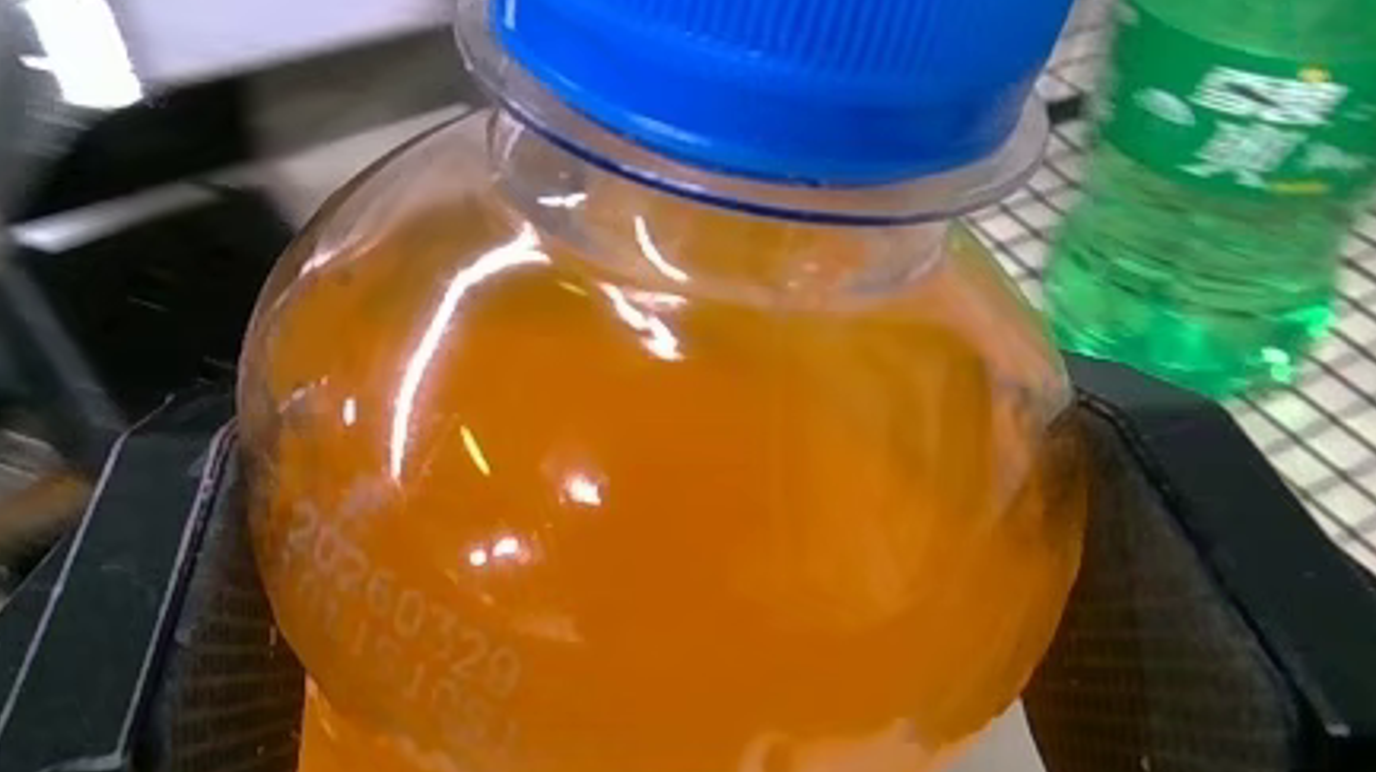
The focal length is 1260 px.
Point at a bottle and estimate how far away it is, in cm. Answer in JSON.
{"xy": [665, 455], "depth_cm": 6.6}
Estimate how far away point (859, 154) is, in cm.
5.9
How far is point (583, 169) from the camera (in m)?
0.066
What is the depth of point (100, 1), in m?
0.099
